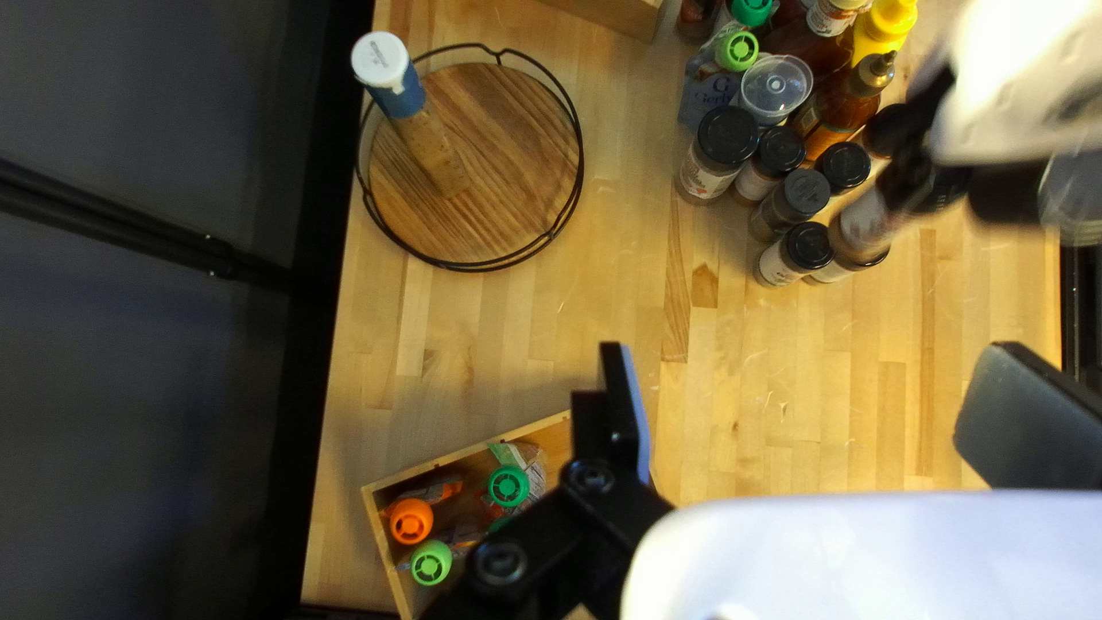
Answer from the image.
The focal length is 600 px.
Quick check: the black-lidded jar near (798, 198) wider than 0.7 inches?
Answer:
yes
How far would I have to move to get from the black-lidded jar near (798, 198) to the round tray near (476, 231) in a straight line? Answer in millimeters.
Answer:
The Euclidean distance from the black-lidded jar near (798, 198) to the round tray near (476, 231) measures 316 millimeters.
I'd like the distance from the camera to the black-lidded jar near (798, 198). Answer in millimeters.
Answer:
The estimated depth of the black-lidded jar near (798, 198) from the camera is 540 millimeters.
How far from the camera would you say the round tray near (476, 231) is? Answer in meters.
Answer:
The camera sees the round tray near (476, 231) at a depth of 0.640 meters.
